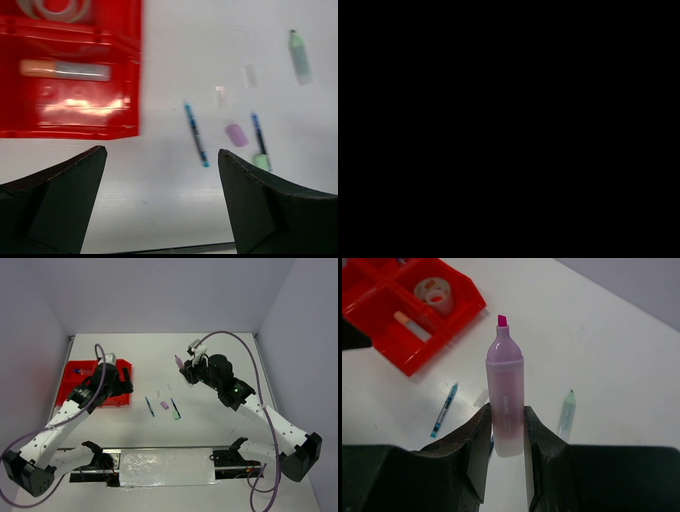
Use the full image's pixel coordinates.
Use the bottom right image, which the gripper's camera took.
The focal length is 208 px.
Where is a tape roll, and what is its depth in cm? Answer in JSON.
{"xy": [434, 292], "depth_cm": 51.4}
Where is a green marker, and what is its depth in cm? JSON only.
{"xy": [567, 414], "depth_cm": 40.9}
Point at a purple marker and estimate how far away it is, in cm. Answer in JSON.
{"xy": [505, 401], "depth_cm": 13.8}
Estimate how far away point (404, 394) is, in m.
0.435
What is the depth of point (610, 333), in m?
0.494
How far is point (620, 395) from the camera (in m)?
0.436
